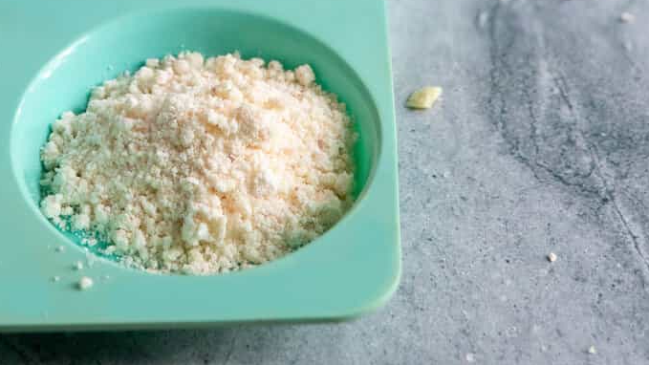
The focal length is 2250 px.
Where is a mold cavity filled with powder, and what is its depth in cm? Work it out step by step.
Location: (200, 163)
Edge pixels: (41, 178), (353, 148)
Size in pixels = sqrt((353 - 41)**2 + (178 - 148)**2) = 313 px
Physical size ~ 6.7 cm
Depth = focal length * physical size / size in pixels = 2250 * 6.7 / 313 = 48.2 cm
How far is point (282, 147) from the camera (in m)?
0.48
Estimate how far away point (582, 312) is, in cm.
48.1
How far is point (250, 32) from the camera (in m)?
0.51
